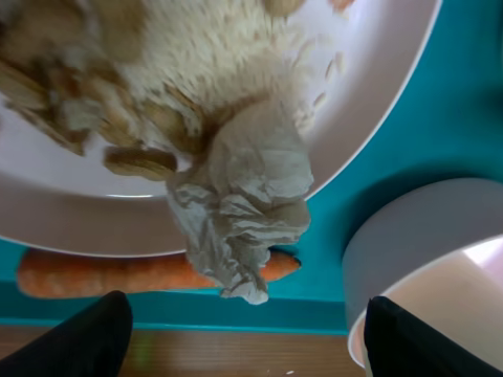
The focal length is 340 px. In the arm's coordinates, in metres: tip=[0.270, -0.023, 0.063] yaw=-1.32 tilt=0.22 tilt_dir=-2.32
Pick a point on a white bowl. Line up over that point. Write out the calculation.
White bowl: at (30, 194)
Where the gripper would land: (240, 264)
Offset right in the picture: about -0.079 m
Offset up in the picture: about 0.003 m
Picture right, in the arm's axes = (cos(yaw), sin(yaw)) = (cos(-1.32), sin(-1.32)) = (0.248, -0.969)
Picture up, in the arm's axes = (-sin(yaw), cos(yaw)) = (0.969, 0.248)
Move = offset right * picture right + offset up * picture up = -0.079 * (0.248, -0.969) + 0.003 * (0.969, 0.248) = (-0.017, 0.077) m
Target = tip + move = (0.270, -0.023) + (-0.017, 0.077) = (0.253, 0.054) m
Distance to move = sqrt((-0.017)^2 + 0.077^2) = 0.079 m
Lined up already (within 0.02 m)? 0.079 >= 0.02, so no
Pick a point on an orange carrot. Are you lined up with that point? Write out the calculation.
Orange carrot: at (58, 275)
Where the gripper would land: (240, 264)
Offset right in the picture: about -0.072 m
Offset up in the picture: about -0.027 m
Picture right, in the arm's axes = (cos(yaw), sin(yaw)) = (cos(-1.32), sin(-1.32)) = (0.248, -0.969)
Picture up, in the arm's axes = (-sin(yaw), cos(yaw)) = (0.969, 0.248)
Move = offset right * picture right + offset up * picture up = -0.072 * (0.248, -0.969) + (-0.027) * (0.969, 0.248) = (-0.044, 0.063) m
Target = tip + move = (0.270, -0.023) + (-0.044, 0.063) = (0.226, 0.040) m
Distance to move = sqrt((-0.044)^2 + 0.063^2) = 0.077 m
Lined up (within 0.02 m)? 0.077 >= 0.02, so no
